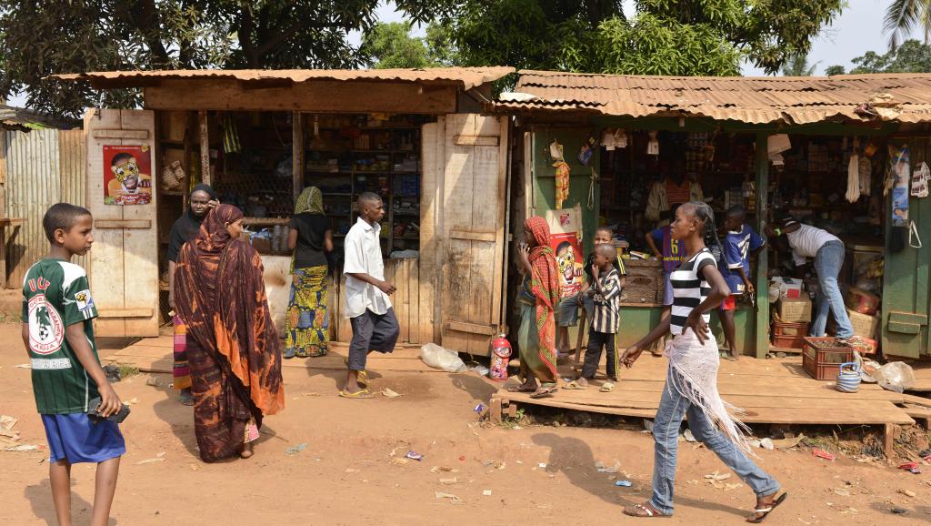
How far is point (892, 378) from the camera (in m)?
6.801
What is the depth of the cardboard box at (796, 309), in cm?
782.0
